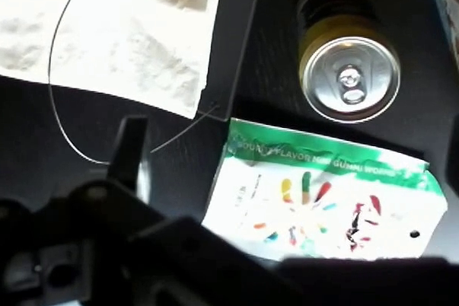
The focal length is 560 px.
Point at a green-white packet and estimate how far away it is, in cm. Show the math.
Position in the image: (316, 197)
Edges: (214, 180), (436, 227)
Size in pixels = √((436 - 214)² + (227 - 180)²) = 227 px
Physical size ≈ 21.1 cm
Depth = focal length · physical size / size in pixels = 560 · 21.1 / 227 = 52.1 cm
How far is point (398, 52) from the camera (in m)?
0.46
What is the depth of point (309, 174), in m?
0.49
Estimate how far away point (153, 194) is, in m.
0.55
